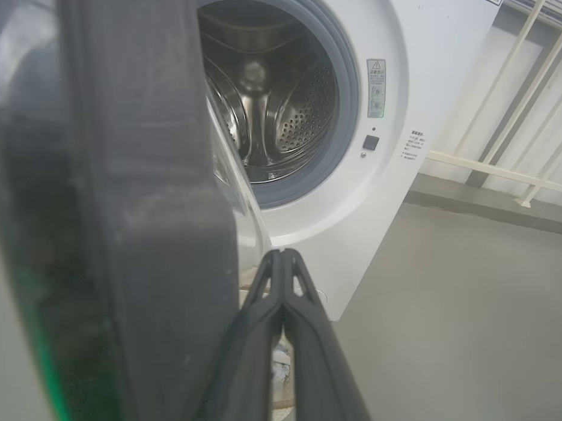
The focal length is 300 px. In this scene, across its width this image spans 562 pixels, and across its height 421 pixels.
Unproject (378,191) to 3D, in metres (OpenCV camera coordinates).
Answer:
(0.164, -0.031, 0.497)

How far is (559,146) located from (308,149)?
1.347 metres

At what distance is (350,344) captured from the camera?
68.1 cm

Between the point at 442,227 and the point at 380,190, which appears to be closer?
the point at 380,190

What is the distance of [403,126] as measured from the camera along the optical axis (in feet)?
1.416

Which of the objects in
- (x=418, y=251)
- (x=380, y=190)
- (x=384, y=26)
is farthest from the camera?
(x=418, y=251)

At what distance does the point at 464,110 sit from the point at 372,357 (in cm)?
107.1

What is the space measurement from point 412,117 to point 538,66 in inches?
42.53

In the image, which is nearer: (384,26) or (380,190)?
(384,26)

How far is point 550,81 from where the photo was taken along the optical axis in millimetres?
1041

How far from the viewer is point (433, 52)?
37.1 centimetres

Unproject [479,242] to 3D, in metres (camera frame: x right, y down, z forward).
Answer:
(0.808, 0.134, 1.191)

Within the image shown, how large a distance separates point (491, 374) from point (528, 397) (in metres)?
0.088

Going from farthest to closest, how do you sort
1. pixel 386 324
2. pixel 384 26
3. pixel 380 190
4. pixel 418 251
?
pixel 418 251, pixel 386 324, pixel 380 190, pixel 384 26

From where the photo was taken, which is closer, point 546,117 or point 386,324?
point 386,324

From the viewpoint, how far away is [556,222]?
132.4 cm

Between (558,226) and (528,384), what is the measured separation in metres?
1.020

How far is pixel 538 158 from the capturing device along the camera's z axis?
1.260 m

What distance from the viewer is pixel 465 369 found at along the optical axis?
2.252ft

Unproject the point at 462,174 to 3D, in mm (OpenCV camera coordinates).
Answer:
(921, -183, 1482)

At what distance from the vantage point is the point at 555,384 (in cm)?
69.6

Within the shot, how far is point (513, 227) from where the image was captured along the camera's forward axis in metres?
1.375

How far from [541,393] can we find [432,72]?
31.35 inches
